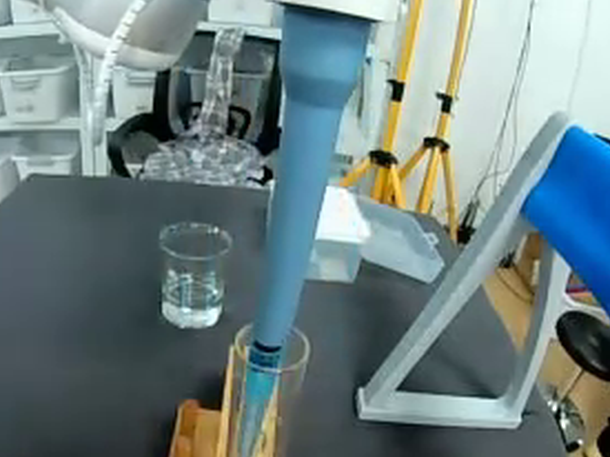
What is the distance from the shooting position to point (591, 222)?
219 mm

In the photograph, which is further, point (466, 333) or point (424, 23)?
point (424, 23)

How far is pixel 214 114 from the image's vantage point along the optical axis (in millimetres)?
1537

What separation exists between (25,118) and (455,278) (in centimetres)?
188.9

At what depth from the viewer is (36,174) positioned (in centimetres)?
68.6

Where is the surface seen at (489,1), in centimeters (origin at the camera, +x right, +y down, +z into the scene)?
(99.7, -119.3, 209.7)

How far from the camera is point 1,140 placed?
1923 mm

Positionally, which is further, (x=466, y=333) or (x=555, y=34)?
(x=555, y=34)

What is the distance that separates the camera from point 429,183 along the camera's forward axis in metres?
2.023

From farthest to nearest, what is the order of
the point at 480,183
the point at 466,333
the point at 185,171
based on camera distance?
the point at 480,183 > the point at 185,171 > the point at 466,333

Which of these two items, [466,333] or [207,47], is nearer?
[466,333]

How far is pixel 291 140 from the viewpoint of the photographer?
0.092 meters

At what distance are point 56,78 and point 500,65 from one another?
2111 mm

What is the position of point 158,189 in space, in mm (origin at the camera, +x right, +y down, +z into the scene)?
(-220, -63, 691)

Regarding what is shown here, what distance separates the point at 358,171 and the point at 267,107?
1.546 ft

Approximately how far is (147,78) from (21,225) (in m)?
1.280

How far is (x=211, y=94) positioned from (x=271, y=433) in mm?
1503

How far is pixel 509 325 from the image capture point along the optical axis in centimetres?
197.3

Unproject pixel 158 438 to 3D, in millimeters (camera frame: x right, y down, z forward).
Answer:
(-105, 153, 307)

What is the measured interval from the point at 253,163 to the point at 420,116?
112.6cm

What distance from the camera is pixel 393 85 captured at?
1.689 meters

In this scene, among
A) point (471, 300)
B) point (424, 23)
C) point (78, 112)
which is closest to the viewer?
point (471, 300)

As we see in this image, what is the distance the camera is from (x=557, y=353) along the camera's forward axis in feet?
6.084
